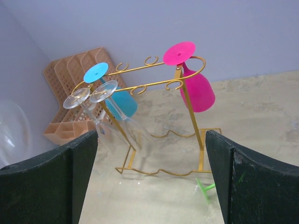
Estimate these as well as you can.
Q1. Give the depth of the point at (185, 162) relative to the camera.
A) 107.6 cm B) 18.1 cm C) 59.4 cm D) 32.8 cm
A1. C

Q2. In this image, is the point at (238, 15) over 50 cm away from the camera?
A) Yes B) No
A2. A

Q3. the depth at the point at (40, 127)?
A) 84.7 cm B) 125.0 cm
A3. A

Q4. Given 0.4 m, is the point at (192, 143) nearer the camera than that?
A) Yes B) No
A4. B

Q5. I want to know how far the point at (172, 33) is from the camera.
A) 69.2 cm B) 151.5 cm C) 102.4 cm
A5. A

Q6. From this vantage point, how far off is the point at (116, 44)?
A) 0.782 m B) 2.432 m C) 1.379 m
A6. A

